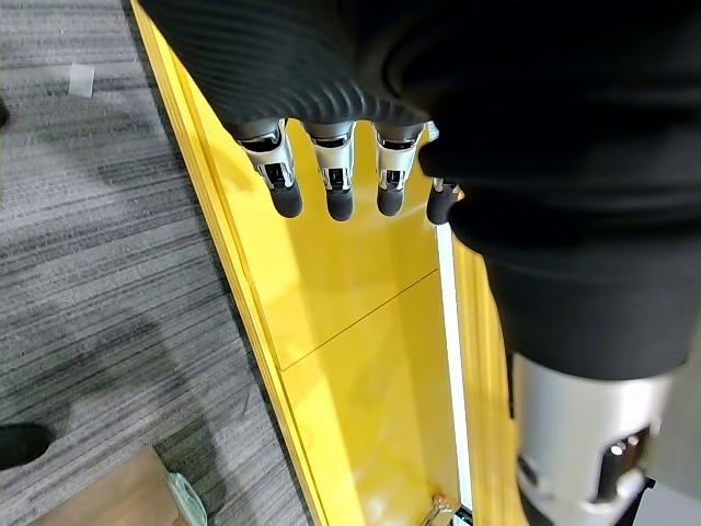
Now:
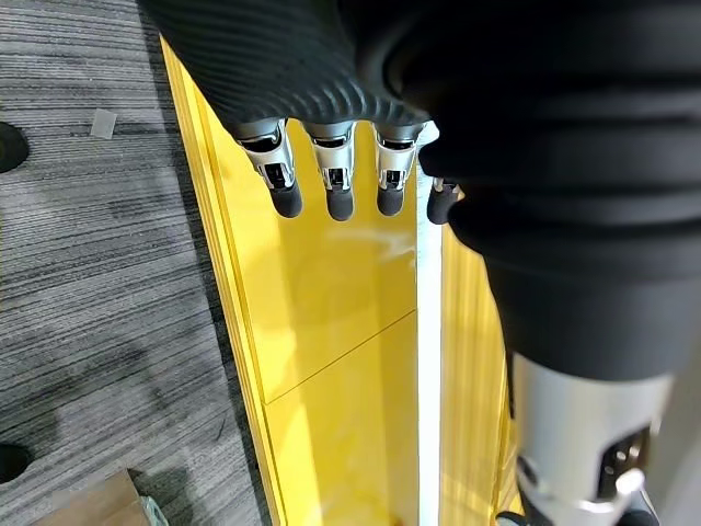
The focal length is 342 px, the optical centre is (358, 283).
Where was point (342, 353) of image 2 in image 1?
[362, 315]
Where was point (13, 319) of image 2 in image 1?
[15, 295]
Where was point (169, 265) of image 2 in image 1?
[170, 234]
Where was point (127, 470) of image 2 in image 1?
[153, 447]
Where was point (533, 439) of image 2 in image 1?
on the gripper
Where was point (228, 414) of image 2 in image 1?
[252, 388]
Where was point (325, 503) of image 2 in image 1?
[359, 473]
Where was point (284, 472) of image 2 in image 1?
[310, 442]
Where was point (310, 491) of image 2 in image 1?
[341, 461]
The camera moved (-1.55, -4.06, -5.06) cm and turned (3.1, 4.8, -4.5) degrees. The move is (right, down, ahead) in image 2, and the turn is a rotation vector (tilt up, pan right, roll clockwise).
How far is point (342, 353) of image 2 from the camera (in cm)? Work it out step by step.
Match in image 1: (362, 315)
Lens distortion: small
Corrected for the turn = (362, 315) rotated by (-3.1, -4.8, 4.5) degrees = (330, 333)
Disparity in y = 333 - 353 = -20 px
Pixels from centre = 333 - 283 = 50 px
Depth = (focal length · move down - pixels from centre · move ahead) / disparity = (342 · (-4.06) - 50 · (-5.06)) / (-20) = (-1388.52 - (-253)) / (-20) = -1135.52 / (-20) = 56.8 cm
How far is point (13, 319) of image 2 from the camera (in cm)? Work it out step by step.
Match in image 1: (15, 295)
Lens distortion: small
Corrected for the turn = (15, 295) rotated by (-3.1, -4.8, 4.5) degrees = (-49, 285)
Disparity in x = -49 - 13 = -62 px
Pixels from centre = -49 - 358 = -407 px
Depth = (focal length · move right - pixels from centre · move ahead) / disparity = (342 · (-1.55) - (-407) · (-5.06)) / (-62) = (-530.1 - 2059.42) / (-62) = -2589.52 / (-62) = 41.8 cm
